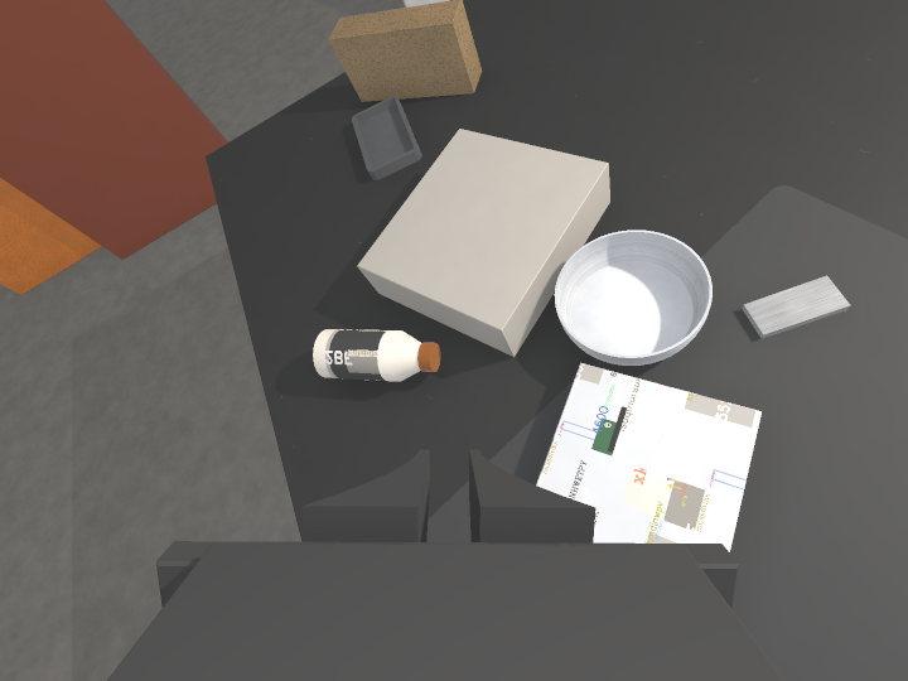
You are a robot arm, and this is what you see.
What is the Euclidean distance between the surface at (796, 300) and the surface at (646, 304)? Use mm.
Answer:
About 125 millimeters.
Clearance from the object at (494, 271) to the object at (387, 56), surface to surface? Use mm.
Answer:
About 137 millimeters.
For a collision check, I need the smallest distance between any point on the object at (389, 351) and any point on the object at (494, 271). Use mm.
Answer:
About 30 millimeters.
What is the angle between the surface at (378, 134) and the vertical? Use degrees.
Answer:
About 90 deg.
